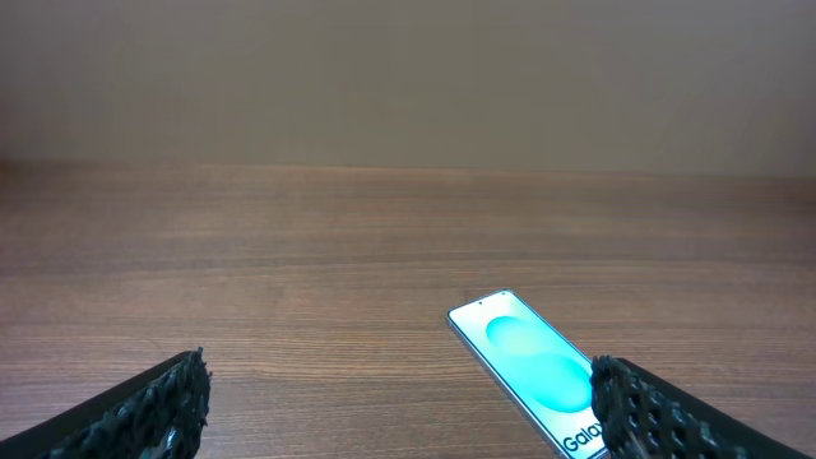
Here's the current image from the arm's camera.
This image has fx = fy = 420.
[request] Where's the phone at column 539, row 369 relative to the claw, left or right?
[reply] right
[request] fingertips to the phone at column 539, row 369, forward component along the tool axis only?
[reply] 15.6 centimetres
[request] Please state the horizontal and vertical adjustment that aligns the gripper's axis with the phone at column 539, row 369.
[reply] right: 9.6 centimetres, then down: 15.2 centimetres
